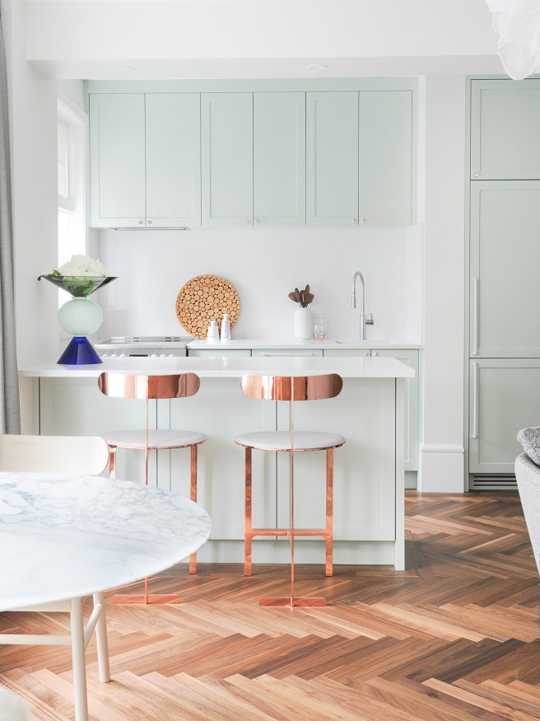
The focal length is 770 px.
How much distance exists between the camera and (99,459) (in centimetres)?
232

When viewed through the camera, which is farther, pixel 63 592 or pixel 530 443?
pixel 530 443

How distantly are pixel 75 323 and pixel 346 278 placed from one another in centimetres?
253

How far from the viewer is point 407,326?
5.60 m

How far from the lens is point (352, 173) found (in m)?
5.31

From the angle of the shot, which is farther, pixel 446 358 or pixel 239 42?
pixel 446 358

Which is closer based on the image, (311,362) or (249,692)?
(249,692)

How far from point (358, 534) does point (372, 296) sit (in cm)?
252

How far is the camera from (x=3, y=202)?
3207 mm

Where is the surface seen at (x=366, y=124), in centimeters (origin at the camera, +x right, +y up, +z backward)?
(66, 162, -528)

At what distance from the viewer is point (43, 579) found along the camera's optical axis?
1.20m

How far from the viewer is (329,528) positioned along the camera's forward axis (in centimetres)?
343

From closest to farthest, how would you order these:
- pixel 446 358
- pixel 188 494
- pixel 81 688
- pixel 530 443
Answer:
pixel 81 688
pixel 530 443
pixel 188 494
pixel 446 358

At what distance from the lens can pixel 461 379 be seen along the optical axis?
16.3ft

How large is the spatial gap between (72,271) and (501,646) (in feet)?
8.07

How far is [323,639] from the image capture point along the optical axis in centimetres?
281

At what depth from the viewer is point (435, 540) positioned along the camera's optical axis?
13.2 feet

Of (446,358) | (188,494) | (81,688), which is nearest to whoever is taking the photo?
(81,688)

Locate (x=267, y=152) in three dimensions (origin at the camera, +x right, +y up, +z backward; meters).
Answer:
(-0.01, 1.44, -5.34)

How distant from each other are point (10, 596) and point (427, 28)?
3.32 meters

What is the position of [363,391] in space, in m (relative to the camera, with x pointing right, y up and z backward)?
(0.43, -0.14, -3.55)

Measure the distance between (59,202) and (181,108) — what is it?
3.49 feet

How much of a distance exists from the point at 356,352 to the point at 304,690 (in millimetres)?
3066
